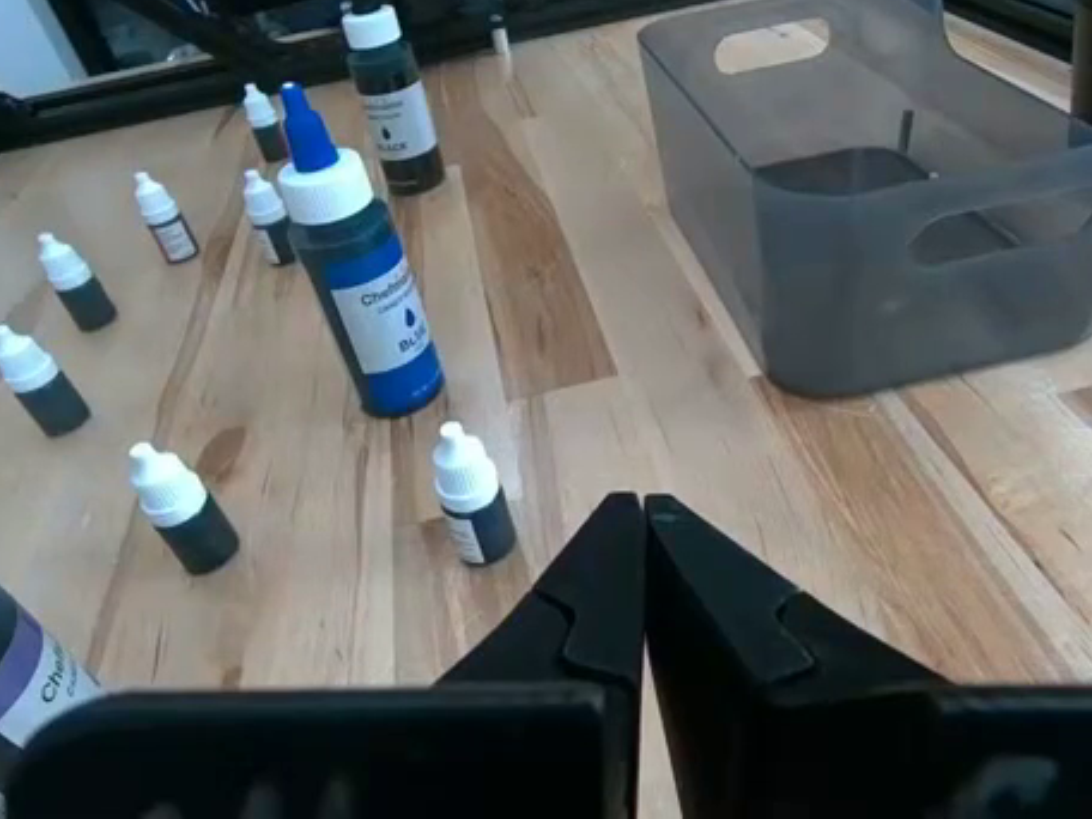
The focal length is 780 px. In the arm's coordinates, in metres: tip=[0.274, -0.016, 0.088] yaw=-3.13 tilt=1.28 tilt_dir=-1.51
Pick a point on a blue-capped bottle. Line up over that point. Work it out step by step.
Blue-capped bottle: at (360, 278)
Spot straight below the gripper: below the image
Offset right in the image ~ -0.087 m
Offset up in the image ~ 0.150 m
Image right, in the arm's axes = (cos(yaw), sin(yaw)) = (cos(-3.13), sin(-3.13)) = (-1.000, -0.012)
Image up, in the arm's axes = (-sin(yaw), cos(yaw)) = (0.012, -1.000)
Move = offset right * image right + offset up * image up = -0.087 * (-1.000, -0.012) + 0.150 * (0.012, -1.000) = (0.089, -0.149) m
New position = tip + move = (0.274, -0.016) + (0.089, -0.149) = (0.363, -0.165) m
Distance to move = sqrt(0.089**2 + (-0.149)**2) = 0.174 m
Lined up already (within 0.02 m)? 0.174 >= 0.02, so no
